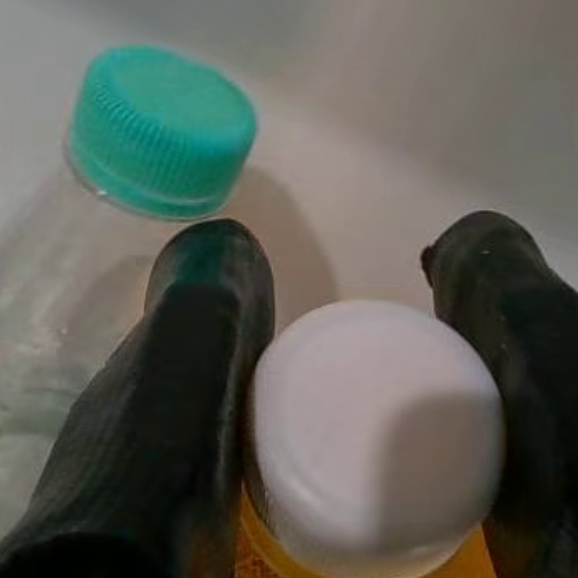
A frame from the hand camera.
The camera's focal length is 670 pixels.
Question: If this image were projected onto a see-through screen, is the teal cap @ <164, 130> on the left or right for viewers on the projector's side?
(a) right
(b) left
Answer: b

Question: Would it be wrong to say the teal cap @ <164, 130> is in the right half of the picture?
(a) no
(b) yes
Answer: b

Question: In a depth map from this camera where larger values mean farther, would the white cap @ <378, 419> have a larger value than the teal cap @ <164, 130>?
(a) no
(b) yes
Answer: a

